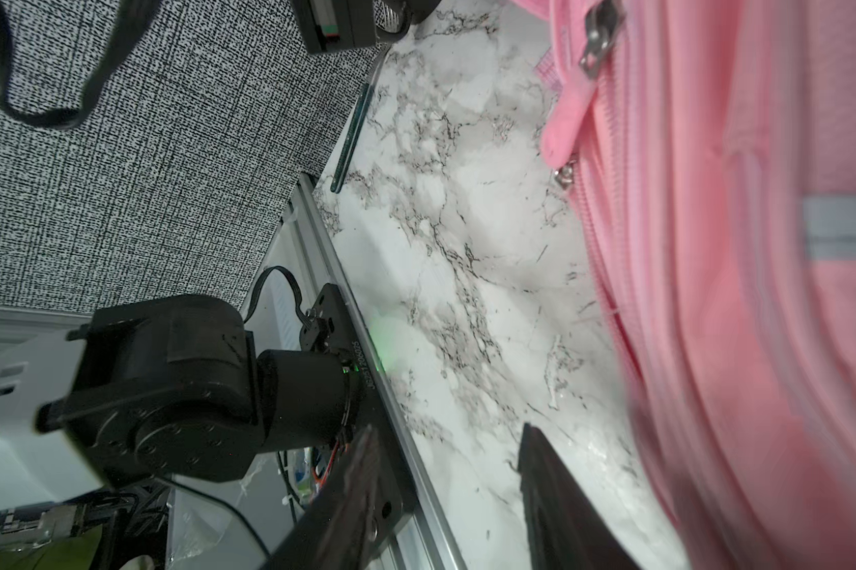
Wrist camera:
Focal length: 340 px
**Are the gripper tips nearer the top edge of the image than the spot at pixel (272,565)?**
yes

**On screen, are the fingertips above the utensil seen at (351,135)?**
no

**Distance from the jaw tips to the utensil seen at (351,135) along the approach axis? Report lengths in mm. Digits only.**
341

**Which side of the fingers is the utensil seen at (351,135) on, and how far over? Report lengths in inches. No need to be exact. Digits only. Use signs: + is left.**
+5

